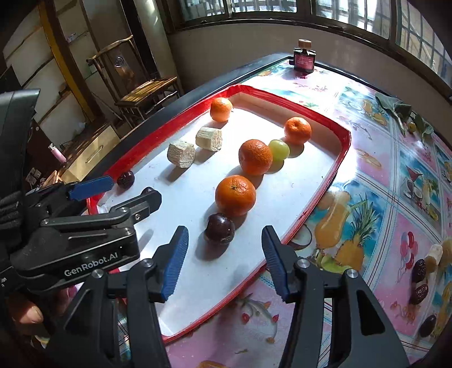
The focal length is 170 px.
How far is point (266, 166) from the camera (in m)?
0.170
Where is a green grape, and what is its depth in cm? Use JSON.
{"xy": [279, 149], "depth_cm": 18.0}
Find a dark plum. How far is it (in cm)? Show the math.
Pixel: (219, 228)
Endpoints: (207, 224), (234, 233)
Size in the image = sqrt((234 - 207)^2 + (233 - 224)^2) = 28 px
Physical size ≈ 2.4 cm
Depth = focal length * physical size / size in the image = 170 * 2.4 / 28 = 14.6 cm
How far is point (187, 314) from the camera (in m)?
0.120
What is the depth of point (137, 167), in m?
0.221
